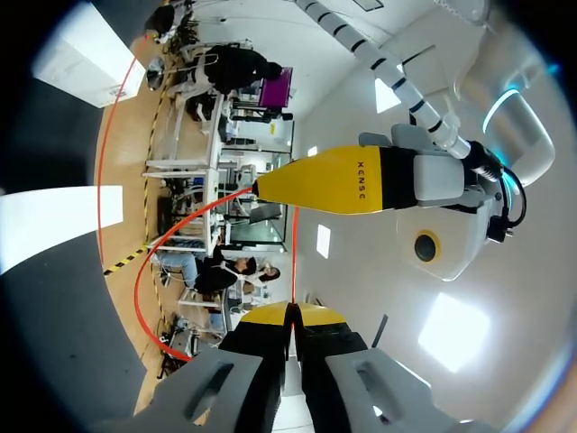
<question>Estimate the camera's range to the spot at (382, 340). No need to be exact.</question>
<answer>It's roughly 1.78 metres from the lens.</answer>
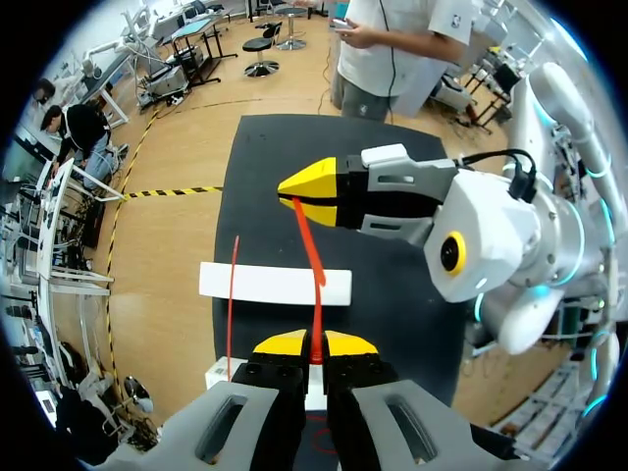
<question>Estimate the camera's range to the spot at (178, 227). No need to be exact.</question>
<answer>It's roughly 1.21 metres from the lens.</answer>
